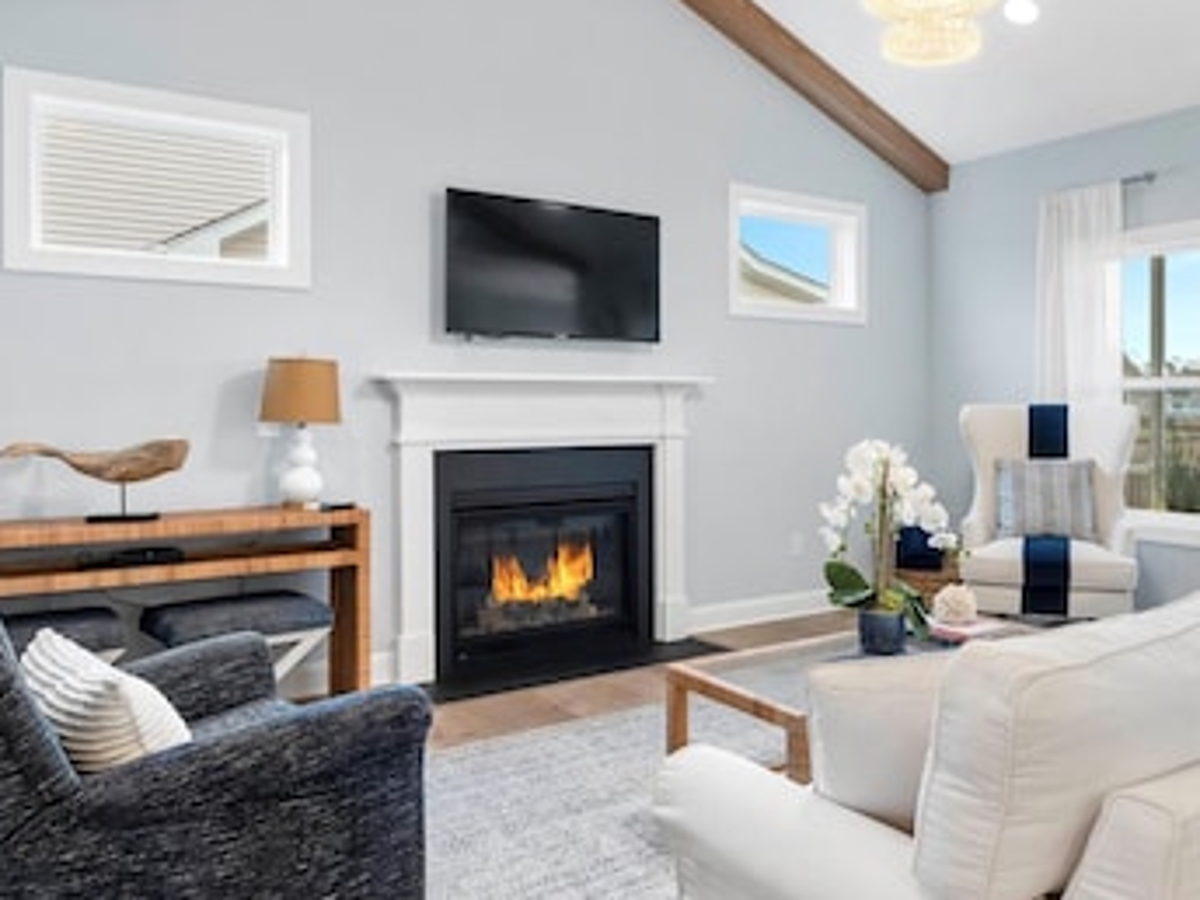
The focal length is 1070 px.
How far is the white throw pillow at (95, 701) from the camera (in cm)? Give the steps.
Endpoints: (40, 628), (124, 765)
Real size ≈ 28.2 cm
Apparent size = √((124 − 40)² + (765 − 628)²) = 161 px
Distance from the camera = focal length × real size ÷ apparent size = 1070 × 28.2 ÷ 161 = 187.4 cm
